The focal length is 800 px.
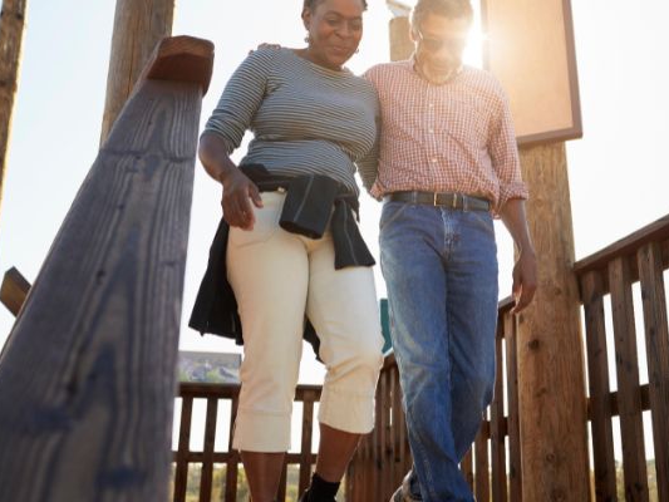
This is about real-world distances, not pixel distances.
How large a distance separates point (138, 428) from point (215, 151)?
1631mm

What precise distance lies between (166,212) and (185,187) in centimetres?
7

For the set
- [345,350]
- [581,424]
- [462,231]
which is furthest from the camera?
[581,424]

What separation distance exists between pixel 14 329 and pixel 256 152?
161 cm

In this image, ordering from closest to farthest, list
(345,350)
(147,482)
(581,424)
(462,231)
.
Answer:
(147,482) → (345,350) → (462,231) → (581,424)

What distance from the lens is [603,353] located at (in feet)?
10.2

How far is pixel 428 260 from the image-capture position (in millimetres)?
2344

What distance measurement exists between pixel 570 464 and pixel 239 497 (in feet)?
11.1

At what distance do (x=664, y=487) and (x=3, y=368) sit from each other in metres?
2.41

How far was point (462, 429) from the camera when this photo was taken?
2.34m

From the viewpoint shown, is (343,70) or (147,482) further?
(343,70)

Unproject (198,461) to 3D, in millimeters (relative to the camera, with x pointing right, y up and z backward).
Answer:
(-936, -1451, -5534)

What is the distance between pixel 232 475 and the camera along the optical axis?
5.45m

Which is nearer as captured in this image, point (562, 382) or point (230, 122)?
point (230, 122)

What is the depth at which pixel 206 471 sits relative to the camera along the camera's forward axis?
5.52 m

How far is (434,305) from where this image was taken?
2.31m

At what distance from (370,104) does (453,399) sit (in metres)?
0.94

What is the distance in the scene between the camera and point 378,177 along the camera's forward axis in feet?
8.46

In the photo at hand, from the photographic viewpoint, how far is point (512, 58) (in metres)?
4.02

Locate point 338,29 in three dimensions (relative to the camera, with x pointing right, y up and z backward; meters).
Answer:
(0.01, 0.64, -2.32)

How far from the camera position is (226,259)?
7.05 feet

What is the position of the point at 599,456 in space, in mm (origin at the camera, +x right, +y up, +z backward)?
(998, -774, -3024)
